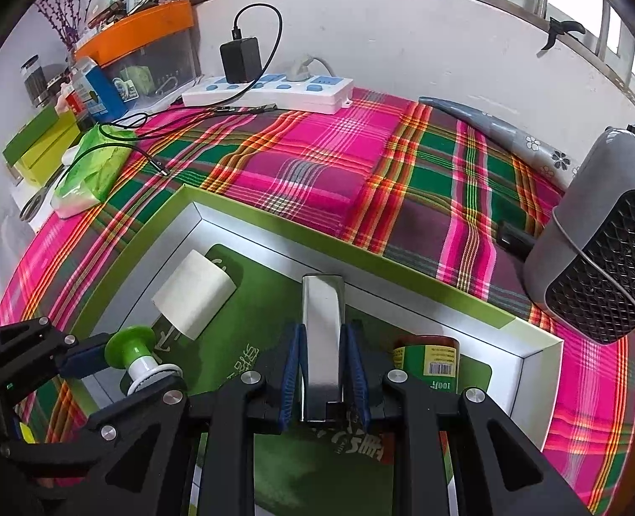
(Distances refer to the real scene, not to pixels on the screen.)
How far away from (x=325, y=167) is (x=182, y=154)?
0.16m

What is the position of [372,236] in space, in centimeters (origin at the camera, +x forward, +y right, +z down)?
(16.2, 3.5, -1.4)

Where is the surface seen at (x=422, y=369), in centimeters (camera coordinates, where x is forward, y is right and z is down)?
(8.7, 4.1, 4.3)

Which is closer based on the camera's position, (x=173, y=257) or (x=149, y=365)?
(x=149, y=365)

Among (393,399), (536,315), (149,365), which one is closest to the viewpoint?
(393,399)

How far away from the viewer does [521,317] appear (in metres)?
0.12

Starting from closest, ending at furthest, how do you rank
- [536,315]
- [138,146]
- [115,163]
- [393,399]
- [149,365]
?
[393,399] < [149,365] < [536,315] < [115,163] < [138,146]

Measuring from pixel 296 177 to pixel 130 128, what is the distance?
375 millimetres

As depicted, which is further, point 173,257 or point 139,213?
point 139,213

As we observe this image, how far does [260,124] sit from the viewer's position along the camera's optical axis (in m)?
0.25

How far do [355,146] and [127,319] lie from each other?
235mm

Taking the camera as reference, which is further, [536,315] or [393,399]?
[536,315]

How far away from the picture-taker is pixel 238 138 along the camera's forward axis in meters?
0.24

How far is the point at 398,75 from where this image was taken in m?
0.35

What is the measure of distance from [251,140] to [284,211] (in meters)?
0.11

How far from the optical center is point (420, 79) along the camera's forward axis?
344mm

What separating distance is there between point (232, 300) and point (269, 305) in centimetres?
2.2

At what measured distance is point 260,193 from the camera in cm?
18.9

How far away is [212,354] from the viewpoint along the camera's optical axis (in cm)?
12.3

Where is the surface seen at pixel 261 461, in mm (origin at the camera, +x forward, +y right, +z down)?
(93, -27, 97)

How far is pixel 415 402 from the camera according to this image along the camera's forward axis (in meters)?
0.06

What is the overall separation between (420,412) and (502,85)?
19.40 inches

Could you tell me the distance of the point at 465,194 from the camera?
0.616ft
